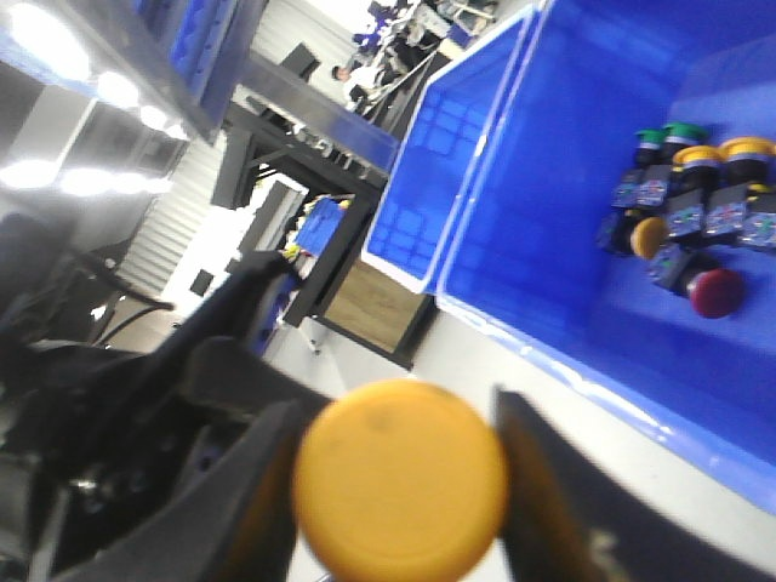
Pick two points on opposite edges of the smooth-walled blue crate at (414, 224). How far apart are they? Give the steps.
Real span ≈ 32.1 cm
Edges: (393, 278), (485, 41)
Span in pixels = √((485 - 393)² + (278 - 41)²) = 254 px
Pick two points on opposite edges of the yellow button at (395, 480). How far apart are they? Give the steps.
Real span ≈ 3.4 cm
Edges: (295, 480), (506, 480)
Span in pixels = 506 - 295 = 211 px
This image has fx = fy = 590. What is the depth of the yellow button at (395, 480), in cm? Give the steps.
Depth = focal length × real span / span in pixels = 590 × 3.4 / 211 = 9.5 cm
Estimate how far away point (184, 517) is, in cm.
7.6
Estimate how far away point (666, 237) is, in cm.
50.6
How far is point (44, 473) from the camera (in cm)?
14.4
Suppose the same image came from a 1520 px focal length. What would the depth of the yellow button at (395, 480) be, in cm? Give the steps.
Depth = focal length × real span / span in pixels = 1520 × 3.4 / 211 = 24.5 cm
